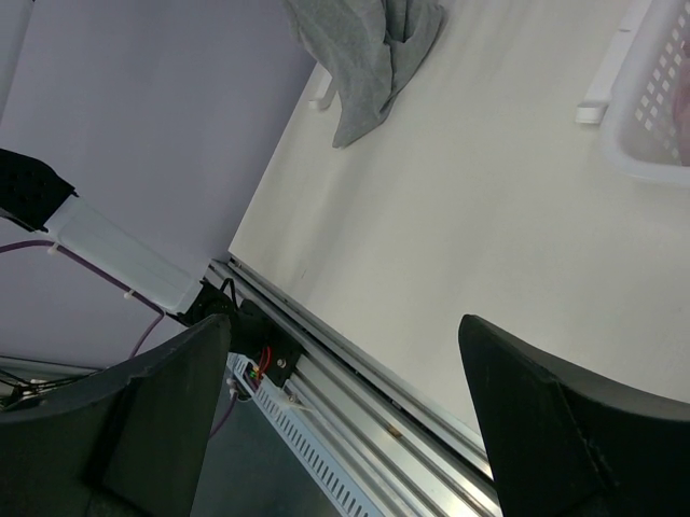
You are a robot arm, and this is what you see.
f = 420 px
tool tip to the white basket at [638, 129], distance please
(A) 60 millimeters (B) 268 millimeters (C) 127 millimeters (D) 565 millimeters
B
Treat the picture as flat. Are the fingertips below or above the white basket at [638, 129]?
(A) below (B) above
A
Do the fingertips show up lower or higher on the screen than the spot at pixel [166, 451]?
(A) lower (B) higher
B
